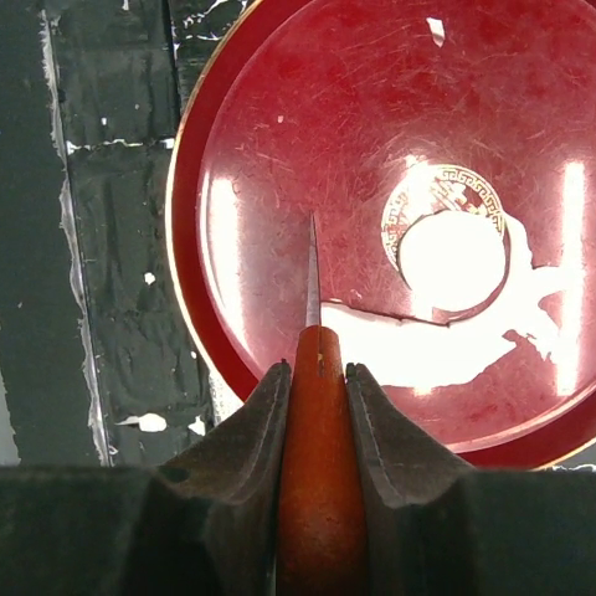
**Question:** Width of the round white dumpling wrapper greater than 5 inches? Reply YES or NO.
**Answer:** NO

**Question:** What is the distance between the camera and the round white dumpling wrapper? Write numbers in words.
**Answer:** Twelve inches

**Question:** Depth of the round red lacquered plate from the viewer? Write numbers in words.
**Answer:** Twelve inches

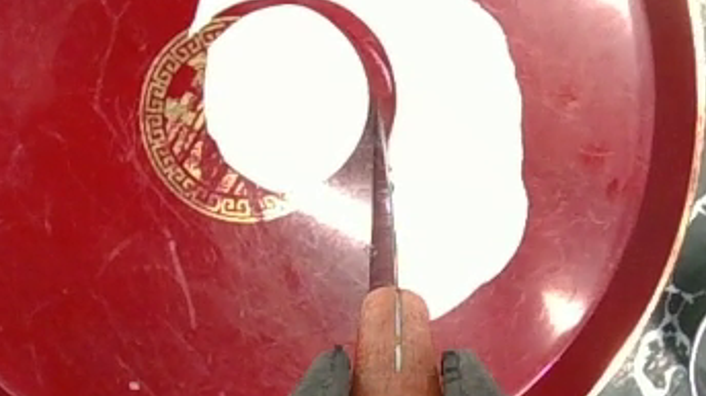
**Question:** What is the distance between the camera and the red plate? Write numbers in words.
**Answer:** Thirteen inches

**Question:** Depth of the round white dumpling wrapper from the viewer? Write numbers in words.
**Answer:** Twelve inches

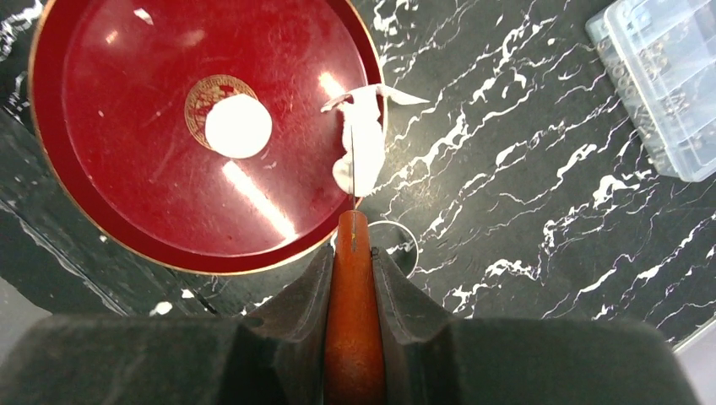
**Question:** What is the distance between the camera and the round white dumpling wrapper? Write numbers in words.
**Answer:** Thirteen inches

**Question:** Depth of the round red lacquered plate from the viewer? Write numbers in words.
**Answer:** Thirteen inches

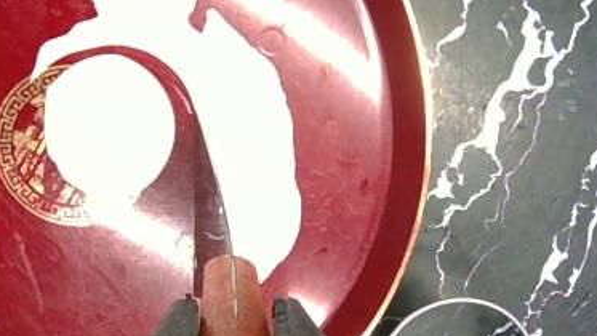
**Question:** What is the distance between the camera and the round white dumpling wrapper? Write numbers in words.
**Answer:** Twelve inches

